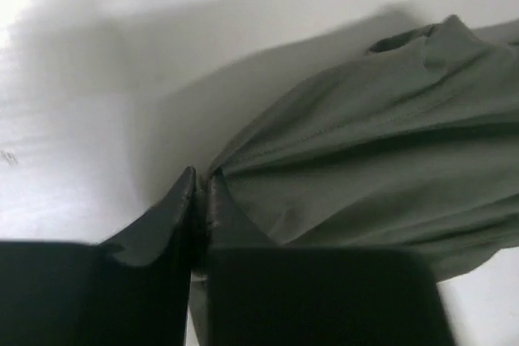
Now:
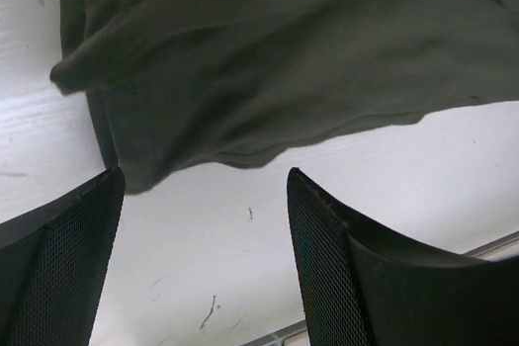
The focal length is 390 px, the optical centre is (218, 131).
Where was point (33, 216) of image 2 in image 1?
on the gripper
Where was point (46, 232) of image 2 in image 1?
on the gripper
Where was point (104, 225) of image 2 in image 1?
on the gripper
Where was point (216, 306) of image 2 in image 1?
out of view
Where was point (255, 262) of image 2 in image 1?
out of view
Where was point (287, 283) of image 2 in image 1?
out of view
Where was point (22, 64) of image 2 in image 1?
hidden
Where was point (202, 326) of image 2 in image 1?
out of view
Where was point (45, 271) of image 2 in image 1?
on the gripper
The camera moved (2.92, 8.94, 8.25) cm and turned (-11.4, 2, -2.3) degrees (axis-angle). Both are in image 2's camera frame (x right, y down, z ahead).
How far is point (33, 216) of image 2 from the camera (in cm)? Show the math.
Match in image 1: it moves with the camera, so can't triangulate
Depth ≈ 9.6 cm
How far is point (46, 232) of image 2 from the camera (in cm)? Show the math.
Match in image 1: it moves with the camera, so can't triangulate
Depth ≈ 8.5 cm
